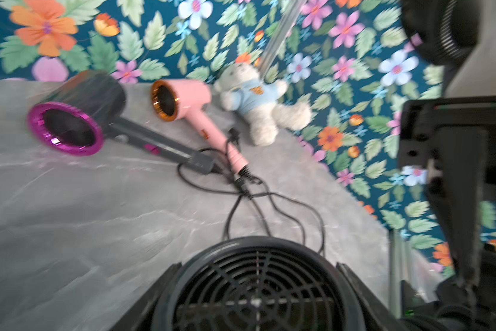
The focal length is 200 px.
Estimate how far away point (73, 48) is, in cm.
33.2
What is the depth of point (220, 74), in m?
0.63
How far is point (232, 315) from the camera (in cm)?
6.4
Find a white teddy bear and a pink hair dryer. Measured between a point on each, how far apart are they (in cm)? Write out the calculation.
White teddy bear: at (251, 97), depth ≈ 56.7 cm
Pink hair dryer: at (180, 97), depth ≈ 38.1 cm
Gap in the image plane ≈ 13.7 cm
Depth gap = 56.7 - 38.1 = 18.6 cm
Total distance = √(gap in the image plane² + depth gap²) = √(13.7² + 18.6²) = 23.1 cm
